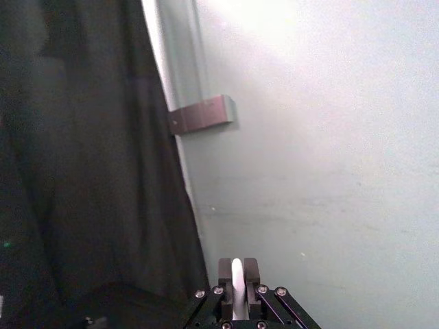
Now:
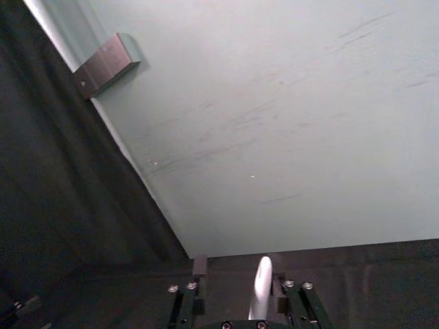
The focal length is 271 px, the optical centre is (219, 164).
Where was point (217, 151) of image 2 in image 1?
[276, 219]
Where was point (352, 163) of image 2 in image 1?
[410, 280]
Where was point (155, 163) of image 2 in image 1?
[212, 208]
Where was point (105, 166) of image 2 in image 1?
[168, 198]
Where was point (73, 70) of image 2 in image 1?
[170, 110]
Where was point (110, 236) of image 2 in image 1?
[151, 261]
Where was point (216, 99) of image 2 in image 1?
[291, 175]
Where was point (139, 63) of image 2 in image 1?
[230, 122]
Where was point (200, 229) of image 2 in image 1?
hidden
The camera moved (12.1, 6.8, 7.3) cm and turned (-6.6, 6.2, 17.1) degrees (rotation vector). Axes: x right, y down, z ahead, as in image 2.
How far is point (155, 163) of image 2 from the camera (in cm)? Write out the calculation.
Same point in image 1: (212, 208)
Lens distortion: small
Corrected for the turn = (212, 208) rotated by (6.6, -6.2, -17.1) degrees = (192, 181)
Parallax in x = 192 - 155 = 37 px
Pixels from centre = 192 - 219 = -27 px
Depth = (focal length · move right - pixels from centre · move ahead) / parallax = (271 · 12.1 - (-27) · 7.3) / 37 = (3279.1 - (-197.1)) / 37 = 3476.2 / 37 = 94.0 cm
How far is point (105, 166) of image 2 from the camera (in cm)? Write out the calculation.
Same point in image 1: (168, 198)
Lens distortion: small
Corrected for the turn = (168, 198) rotated by (6.6, -6.2, -17.1) degrees = (146, 186)
Parallax in x = 146 - 105 = 41 px
Pixels from centre = 146 - 219 = -73 px
Depth = (focal length · move right - pixels from centre · move ahead) / parallax = (271 · 12.1 - (-73) · 7.3) / 41 = (3279.1 - (-532.9)) / 41 = 3812 / 41 = 93.0 cm
